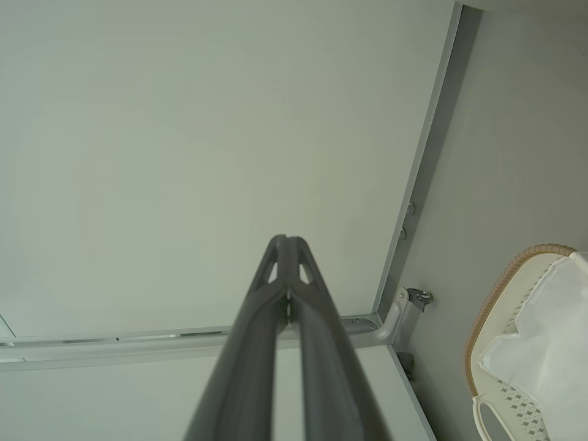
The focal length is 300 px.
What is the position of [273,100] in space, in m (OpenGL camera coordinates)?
(-0.046, 0.268, -0.684)

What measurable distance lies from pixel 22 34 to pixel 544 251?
2.993 ft

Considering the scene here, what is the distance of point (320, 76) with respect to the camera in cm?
67.2

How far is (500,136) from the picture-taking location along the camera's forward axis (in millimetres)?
639

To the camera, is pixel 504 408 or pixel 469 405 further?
pixel 469 405

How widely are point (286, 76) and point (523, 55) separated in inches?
17.79

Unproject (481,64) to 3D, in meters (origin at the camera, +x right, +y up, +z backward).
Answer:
(0.411, 0.343, -0.690)

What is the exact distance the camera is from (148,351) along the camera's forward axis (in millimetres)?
909

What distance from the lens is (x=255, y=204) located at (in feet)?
2.64

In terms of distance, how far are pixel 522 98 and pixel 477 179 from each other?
179 millimetres

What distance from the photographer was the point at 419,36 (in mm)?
655

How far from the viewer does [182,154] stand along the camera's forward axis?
709mm

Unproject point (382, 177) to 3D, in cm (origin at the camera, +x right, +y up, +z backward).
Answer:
(23.4, 11.3, -81.7)

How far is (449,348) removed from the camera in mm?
791

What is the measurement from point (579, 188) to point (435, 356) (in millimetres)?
578

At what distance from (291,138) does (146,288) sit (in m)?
0.62

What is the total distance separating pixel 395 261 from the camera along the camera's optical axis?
1.06 metres

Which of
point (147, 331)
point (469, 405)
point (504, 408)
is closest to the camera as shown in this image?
point (504, 408)

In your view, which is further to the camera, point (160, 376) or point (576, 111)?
point (160, 376)

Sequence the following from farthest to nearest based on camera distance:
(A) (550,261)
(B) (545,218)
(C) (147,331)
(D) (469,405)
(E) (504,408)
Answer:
1. (C) (147,331)
2. (D) (469,405)
3. (B) (545,218)
4. (E) (504,408)
5. (A) (550,261)

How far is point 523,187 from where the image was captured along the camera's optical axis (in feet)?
1.91

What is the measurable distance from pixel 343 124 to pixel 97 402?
984 millimetres

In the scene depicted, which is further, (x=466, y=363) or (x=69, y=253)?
(x=69, y=253)
